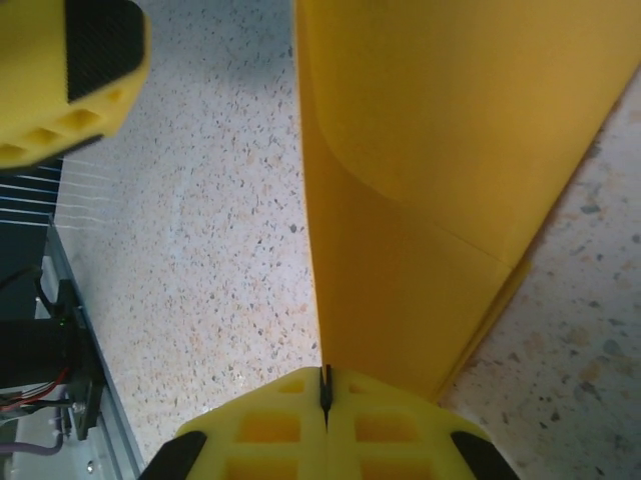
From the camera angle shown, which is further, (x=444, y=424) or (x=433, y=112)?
(x=433, y=112)

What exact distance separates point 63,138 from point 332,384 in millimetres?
97

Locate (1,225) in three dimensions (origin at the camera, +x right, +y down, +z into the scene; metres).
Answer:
(-0.486, -0.028, 0.589)

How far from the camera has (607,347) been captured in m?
0.076

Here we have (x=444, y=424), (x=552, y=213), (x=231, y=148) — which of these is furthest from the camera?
(x=231, y=148)

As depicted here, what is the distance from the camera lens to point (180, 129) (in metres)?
0.245

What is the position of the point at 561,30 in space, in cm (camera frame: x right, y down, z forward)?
(5.1, -4.5, 8.2)

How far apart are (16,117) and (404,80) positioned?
0.323 ft

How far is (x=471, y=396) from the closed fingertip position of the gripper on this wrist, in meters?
0.035

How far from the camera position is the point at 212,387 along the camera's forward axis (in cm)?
19.1

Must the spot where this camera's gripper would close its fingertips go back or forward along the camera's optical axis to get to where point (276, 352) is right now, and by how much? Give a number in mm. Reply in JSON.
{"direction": "forward", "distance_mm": 62}

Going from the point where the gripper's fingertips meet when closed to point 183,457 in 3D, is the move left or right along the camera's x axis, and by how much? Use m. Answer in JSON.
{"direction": "left", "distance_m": 0.021}

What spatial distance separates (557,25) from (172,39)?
0.845 ft

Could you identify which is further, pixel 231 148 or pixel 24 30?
pixel 231 148

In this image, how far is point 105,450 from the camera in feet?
1.025

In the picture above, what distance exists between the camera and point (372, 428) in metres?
0.070

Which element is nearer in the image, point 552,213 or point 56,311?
point 552,213

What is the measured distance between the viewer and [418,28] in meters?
0.106

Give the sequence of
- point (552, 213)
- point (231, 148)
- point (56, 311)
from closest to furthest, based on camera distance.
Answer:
point (552, 213)
point (231, 148)
point (56, 311)

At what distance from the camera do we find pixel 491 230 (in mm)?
92

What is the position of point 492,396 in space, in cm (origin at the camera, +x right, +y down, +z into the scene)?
(4.0, 3.6, 9.2)

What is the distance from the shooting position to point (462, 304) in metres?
0.096

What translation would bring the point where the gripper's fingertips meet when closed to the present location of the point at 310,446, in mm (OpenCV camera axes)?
(-3, -4, -35)

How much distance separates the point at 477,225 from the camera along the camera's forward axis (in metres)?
0.094

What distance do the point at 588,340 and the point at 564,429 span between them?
19mm
